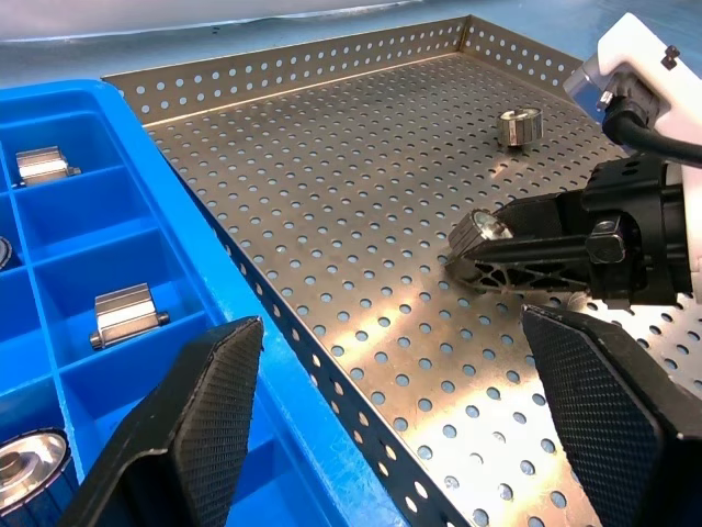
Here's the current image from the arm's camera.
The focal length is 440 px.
The spot at pixel (465, 261) appears at a camera distance of 25.5 cm.
The spot at pixel (344, 131) has a depth from the camera of 39.6 cm.
The range from the camera to the spot at pixel (36, 24) is 38.0 cm.
Seen from the camera, the spot at pixel (163, 224) lies at a depth of 17.8 cm.
